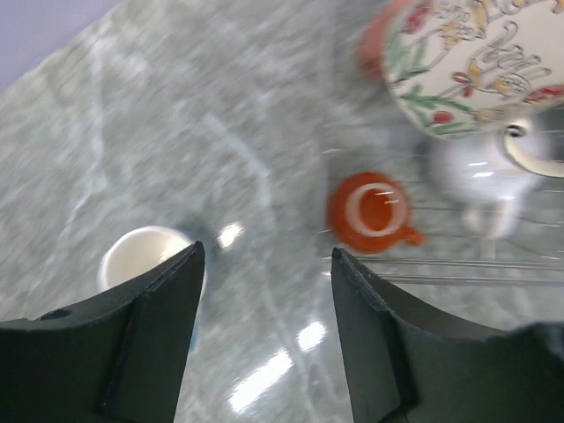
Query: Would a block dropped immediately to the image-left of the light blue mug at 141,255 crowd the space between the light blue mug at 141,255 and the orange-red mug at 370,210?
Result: no
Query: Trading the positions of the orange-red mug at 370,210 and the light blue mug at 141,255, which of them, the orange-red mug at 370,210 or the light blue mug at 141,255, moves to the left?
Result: the orange-red mug
